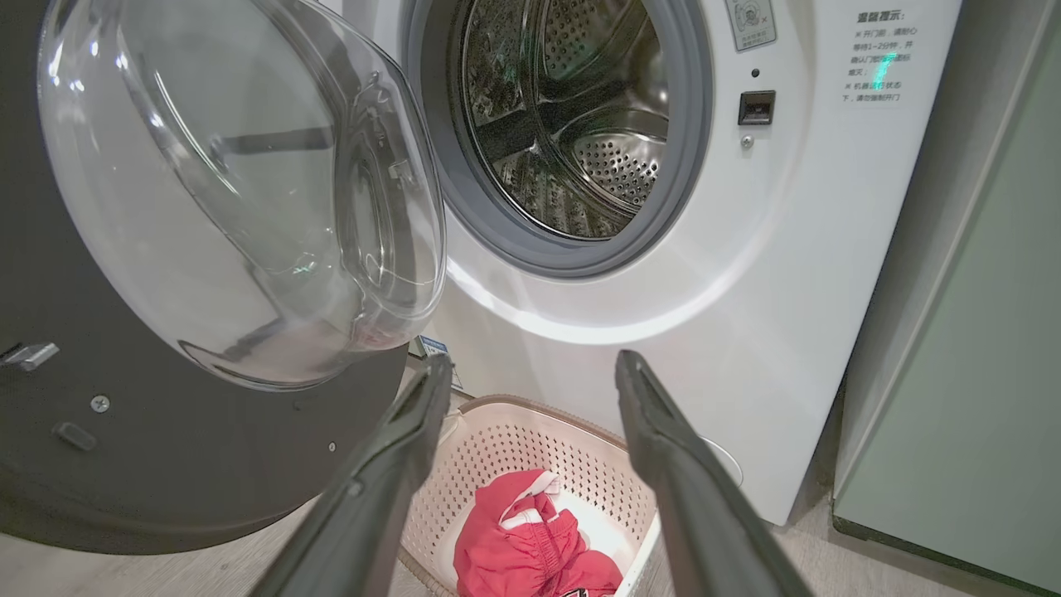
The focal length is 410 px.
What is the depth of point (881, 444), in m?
0.347
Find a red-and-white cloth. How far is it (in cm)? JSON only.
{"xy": [520, 558], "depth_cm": 39.8}
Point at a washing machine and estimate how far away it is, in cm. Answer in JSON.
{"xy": [675, 138], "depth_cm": 31.7}
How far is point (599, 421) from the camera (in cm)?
55.9
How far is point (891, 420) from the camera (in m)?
0.330
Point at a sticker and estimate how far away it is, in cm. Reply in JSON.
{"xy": [882, 56], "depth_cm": 21.5}
